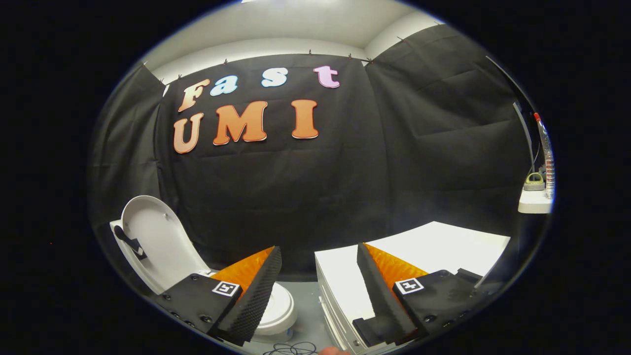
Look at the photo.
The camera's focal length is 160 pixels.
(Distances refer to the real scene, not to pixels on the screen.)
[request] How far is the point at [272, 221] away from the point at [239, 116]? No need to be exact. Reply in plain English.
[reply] distance from the point at [272, 221] to the point at [239, 116] is roughly 0.98 metres
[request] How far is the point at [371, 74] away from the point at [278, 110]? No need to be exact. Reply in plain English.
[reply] distance from the point at [371, 74] to the point at [278, 110] is roughly 0.97 metres
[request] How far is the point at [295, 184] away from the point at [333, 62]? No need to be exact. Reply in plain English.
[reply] distance from the point at [295, 184] to the point at [333, 62] is roughly 1.39 metres
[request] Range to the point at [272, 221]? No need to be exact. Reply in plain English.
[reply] The camera sees the point at [272, 221] at a depth of 1.12 metres.
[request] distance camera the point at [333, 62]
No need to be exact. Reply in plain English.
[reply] The distance from the camera to the point at [333, 62] comes out to 1.12 metres.
